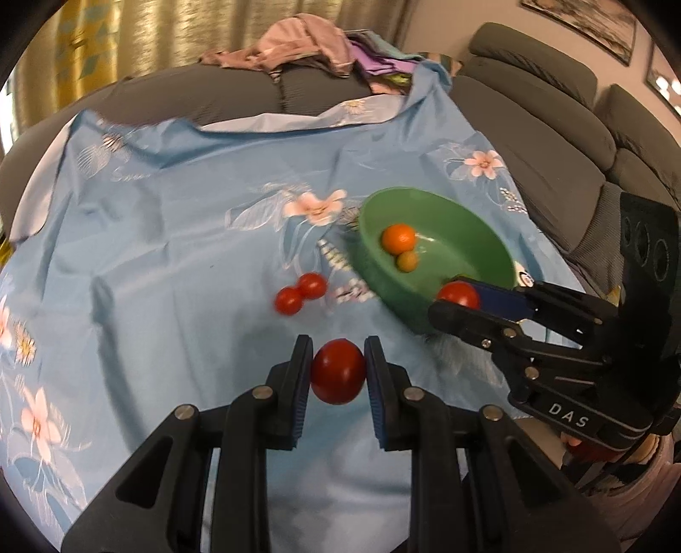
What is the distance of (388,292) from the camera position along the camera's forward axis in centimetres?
25.0

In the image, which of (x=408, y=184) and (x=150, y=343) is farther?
(x=408, y=184)

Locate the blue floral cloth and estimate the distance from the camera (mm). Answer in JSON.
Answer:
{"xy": [170, 238], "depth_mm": 264}

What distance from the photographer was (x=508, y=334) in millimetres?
104

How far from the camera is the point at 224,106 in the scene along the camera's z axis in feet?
1.437

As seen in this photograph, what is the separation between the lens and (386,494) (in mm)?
155

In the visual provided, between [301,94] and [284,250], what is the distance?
47.2cm

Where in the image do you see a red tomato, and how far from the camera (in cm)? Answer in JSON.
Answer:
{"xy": [337, 371], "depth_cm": 10.4}

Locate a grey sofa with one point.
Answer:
(553, 141)

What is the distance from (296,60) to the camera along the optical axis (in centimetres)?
47.6

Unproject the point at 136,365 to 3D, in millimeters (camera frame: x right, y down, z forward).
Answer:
(-206, 87, 191)

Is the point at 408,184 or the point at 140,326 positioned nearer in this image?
the point at 140,326

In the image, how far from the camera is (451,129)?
0.652 meters

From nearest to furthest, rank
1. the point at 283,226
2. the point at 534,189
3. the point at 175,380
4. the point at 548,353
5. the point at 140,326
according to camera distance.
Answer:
the point at 548,353 < the point at 175,380 < the point at 140,326 < the point at 283,226 < the point at 534,189

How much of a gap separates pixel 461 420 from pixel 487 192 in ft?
2.240

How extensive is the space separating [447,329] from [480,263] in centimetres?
25.2

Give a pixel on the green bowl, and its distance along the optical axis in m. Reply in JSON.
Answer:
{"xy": [468, 221], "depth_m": 0.341}

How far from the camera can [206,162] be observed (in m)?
0.436

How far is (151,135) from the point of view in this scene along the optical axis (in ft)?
1.103

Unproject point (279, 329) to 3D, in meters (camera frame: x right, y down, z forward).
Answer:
(-0.063, 0.052, 0.256)

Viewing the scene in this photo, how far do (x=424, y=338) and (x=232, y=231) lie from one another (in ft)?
0.869
